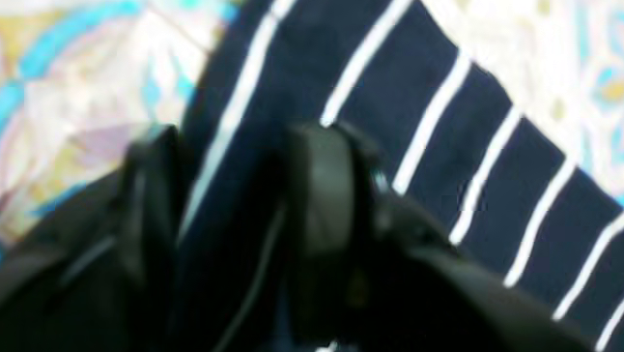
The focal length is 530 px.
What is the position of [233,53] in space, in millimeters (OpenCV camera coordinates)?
(-19, -28, 121)

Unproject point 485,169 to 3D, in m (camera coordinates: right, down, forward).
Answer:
(0.049, -0.002, 0.156)

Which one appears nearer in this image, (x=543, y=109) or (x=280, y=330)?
(x=280, y=330)

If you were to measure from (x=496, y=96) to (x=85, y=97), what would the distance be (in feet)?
0.385

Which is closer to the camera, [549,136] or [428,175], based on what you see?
[428,175]

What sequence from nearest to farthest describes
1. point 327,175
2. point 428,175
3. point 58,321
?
point 58,321 < point 327,175 < point 428,175

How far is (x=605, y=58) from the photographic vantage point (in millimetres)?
189

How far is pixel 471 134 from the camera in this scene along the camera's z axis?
15.5cm

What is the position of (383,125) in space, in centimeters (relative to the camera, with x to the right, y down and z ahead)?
(1.8, -1.3, 13.6)

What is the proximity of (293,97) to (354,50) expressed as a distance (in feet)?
0.075

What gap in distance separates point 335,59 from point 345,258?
0.195 ft

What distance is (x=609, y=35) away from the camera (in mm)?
190

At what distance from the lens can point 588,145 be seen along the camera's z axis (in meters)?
0.187

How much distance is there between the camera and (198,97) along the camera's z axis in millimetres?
117

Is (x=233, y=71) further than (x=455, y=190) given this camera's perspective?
No

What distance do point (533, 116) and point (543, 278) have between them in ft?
0.169

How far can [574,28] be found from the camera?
0.594 feet

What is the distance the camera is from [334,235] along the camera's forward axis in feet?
0.300

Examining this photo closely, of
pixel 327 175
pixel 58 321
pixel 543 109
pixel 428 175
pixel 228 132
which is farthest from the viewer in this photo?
pixel 543 109

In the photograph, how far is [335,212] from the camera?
92 mm

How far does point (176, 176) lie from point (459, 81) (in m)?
0.089

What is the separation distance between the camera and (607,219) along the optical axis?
193mm
